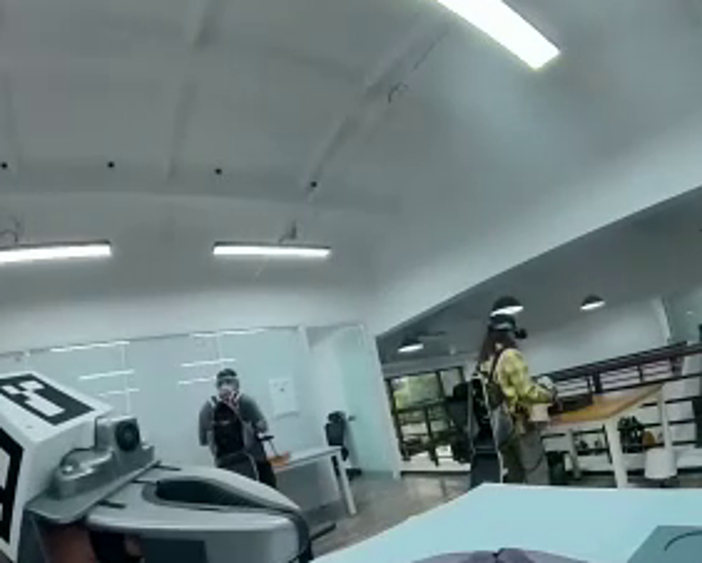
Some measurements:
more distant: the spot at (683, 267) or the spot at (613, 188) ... The spot at (683, 267).
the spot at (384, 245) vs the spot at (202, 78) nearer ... The spot at (202, 78).
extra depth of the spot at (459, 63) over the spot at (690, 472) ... 4.3 ft.
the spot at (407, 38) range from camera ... 9.2 ft.
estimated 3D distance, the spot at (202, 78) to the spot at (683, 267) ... 18.0 ft.
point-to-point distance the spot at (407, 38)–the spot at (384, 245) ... 9.8 ft.
